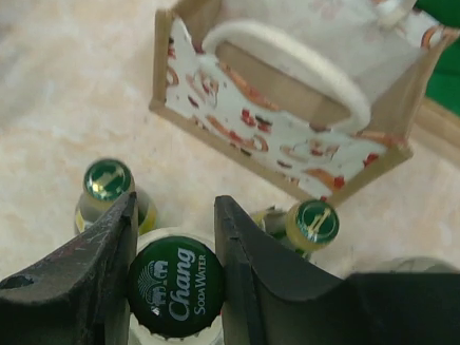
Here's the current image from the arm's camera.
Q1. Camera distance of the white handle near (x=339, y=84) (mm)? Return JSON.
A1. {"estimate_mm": 207}

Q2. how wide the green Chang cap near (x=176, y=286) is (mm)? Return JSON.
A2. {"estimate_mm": 26}

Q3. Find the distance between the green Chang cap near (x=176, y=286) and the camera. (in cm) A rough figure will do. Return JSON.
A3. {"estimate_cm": 11}

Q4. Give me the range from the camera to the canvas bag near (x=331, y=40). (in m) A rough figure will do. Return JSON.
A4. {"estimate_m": 0.42}

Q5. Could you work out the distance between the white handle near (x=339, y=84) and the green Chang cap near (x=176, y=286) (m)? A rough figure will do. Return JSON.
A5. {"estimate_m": 0.14}

